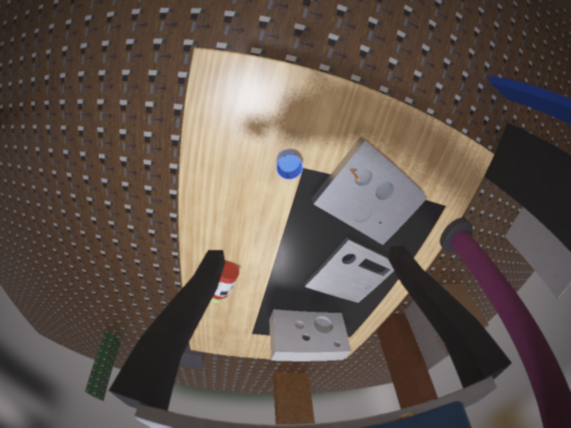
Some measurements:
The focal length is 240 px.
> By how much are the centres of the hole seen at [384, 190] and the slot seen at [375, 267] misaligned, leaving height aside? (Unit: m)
0.191
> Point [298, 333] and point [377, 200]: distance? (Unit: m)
0.347
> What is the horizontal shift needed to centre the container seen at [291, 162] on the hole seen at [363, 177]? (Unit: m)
0.115
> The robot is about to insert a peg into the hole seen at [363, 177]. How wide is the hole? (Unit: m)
0.030
